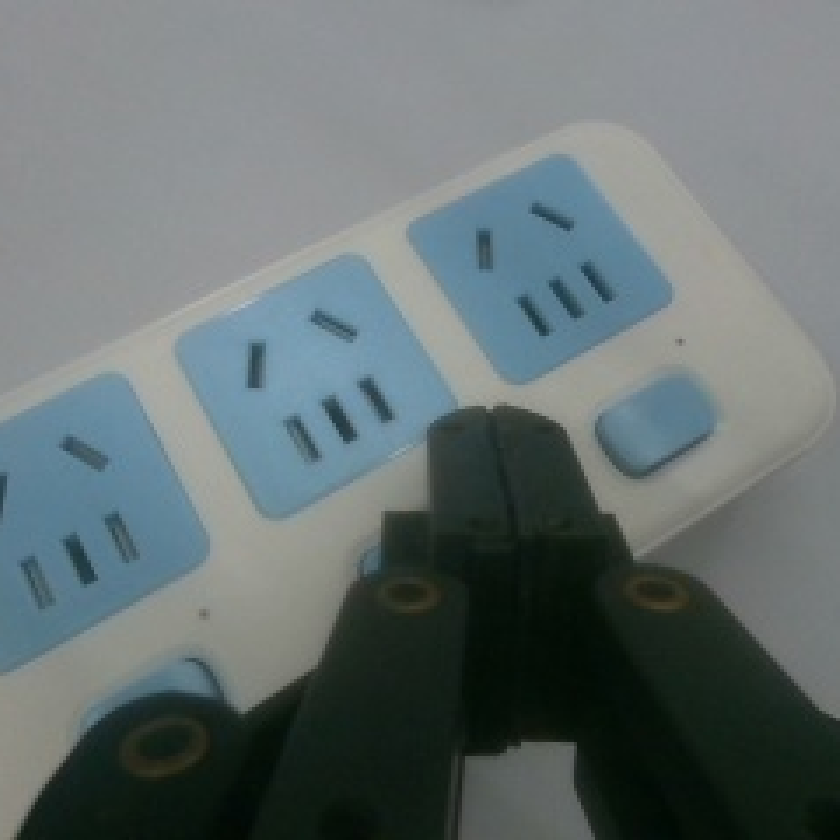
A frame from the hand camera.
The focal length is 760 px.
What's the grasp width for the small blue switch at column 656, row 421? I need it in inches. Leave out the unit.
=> 0.4
